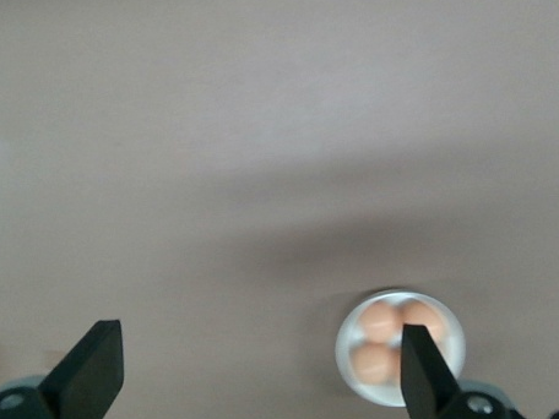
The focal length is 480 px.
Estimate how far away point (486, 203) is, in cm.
50.7
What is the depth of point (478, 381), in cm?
51.8
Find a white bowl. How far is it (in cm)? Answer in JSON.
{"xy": [385, 395], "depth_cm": 48.8}
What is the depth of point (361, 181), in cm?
51.3
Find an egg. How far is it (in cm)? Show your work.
Pixel: (380, 319)
Opposite edges: (366, 308), (395, 337)
Apparent size = √((395 − 366)² + (337 − 308)²) = 41 px
Actual size ≈ 3.9 cm
Distance = focal length × actual size / apparent size = 480 × 3.9 / 41 = 45.7 cm
